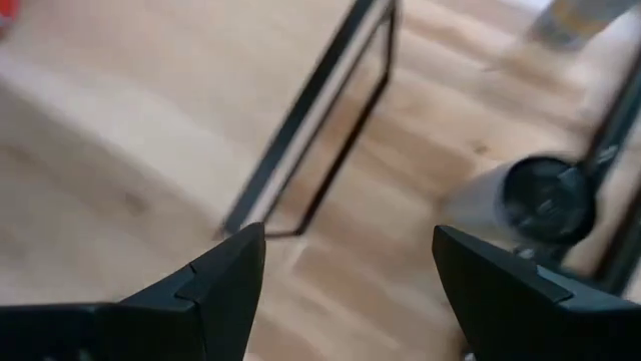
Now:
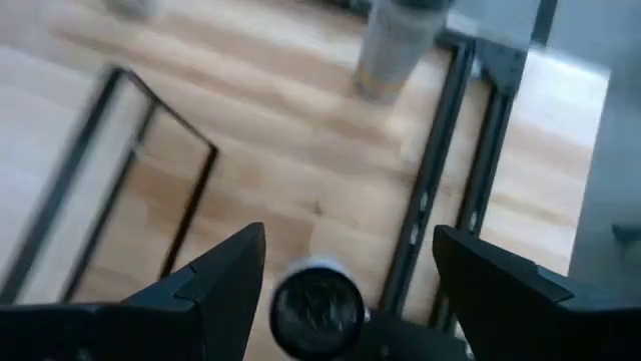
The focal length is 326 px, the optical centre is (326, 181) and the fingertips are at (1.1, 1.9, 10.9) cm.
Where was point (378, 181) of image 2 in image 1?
[551, 128]
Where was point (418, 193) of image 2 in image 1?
[600, 145]
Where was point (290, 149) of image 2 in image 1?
[461, 87]
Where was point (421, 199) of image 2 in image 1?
[604, 152]
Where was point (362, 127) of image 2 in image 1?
[540, 73]
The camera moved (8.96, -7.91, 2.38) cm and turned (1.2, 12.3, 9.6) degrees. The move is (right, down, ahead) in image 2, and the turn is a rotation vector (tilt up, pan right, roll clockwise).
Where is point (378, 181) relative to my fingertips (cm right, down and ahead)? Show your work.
Match in image 1: (551, 128)
Lens distortion: small
Corrected for the turn = (551, 128) rotated by (-1.2, -12.3, -9.6) degrees = (450, 113)
Parallax in x = 450 - 378 = 72 px
Pixels from centre = 450 - 326 = 124 px
Depth = (focal length * move right - pixels from centre * move ahead) / parallax = (326 * 8.96 - 124 * 2.38) / 72 = (2920.96 - 295.12) / 72 = 2625.84 / 72 = 36.5 cm
Right of the camera = (x - centre x) * depth / focal length = (378 - 326) * 36.5 / 326 = 5.8 cm
Down from the camera = (y - centre y) * depth / focal length = (181 - 181) * 36.5 / 326 = 0.0 cm
From the fingertips = (right, down, depth) - fingertips = (5.8, 0.0, 36.5) - (1.1, 1.9, 10.9) = (4.7, -1.9, 25.6) cm
Between the fingers? no
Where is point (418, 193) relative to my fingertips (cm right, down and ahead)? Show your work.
Match in image 1: (600, 145)
Lens distortion: small
Corrected for the turn = (600, 145) rotated by (-1.2, -12.3, -9.6) degrees = (490, 123)
Parallax in x = 490 - 418 = 72 px
Pixels from centre = 490 - 326 = 164 px
Depth = (focal length * move right - pixels from centre * move ahead) / parallax = (326 * 8.96 - 164 * 2.38) / 72 = (2920.96 - 390.32) / 72 = 2530.64 / 72 = 35.1 cm
Right of the camera = (x - centre x) * depth / focal length = (418 - 326) * 35.1 / 326 = 9.9 cm
Down from the camera = (y - centre y) * depth / focal length = (193 - 181) * 35.1 / 326 = 1.3 cm
From the fingertips = (right, down, depth) - fingertips = (9.9, 1.3, 35.1) - (1.1, 1.9, 10.9) = (8.8, -0.6, 24.2) cm
Between the fingers? no
